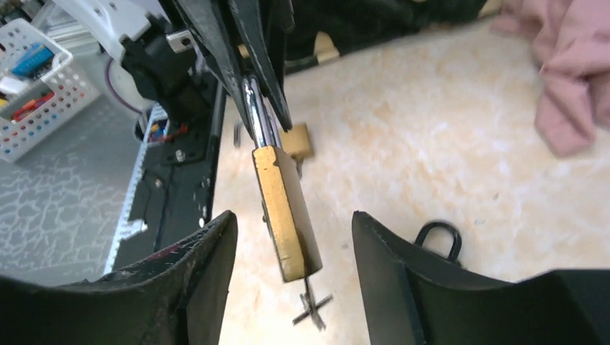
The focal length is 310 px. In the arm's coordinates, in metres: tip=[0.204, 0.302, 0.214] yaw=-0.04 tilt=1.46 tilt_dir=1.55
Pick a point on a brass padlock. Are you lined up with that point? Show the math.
Brass padlock: pixel (287, 216)
Spot straight below the gripper: (297, 217)
Error right in the picture: about 0.003 m
Error up in the picture: about -0.014 m
Picture right, in the arm's axes = (cos(yaw), sin(yaw)) = (cos(-0.04), sin(-0.04)) = (0.999, -0.040)
Picture up, in the arm's axes = (-sin(yaw), cos(yaw)) = (0.040, 0.999)
Move = error right * picture right + error up * picture up = 0.003 * (0.999, -0.040) + (-0.014) * (0.040, 0.999) = (0.002, -0.014) m
Target = tip + move = (0.204, 0.302) + (0.002, -0.014) = (0.206, 0.288) m
Length of the move = sqrt(0.002^2 + (-0.014)^2) = 0.014 m
Lined up (within 0.02 m)? 0.014 < 0.02, so yes
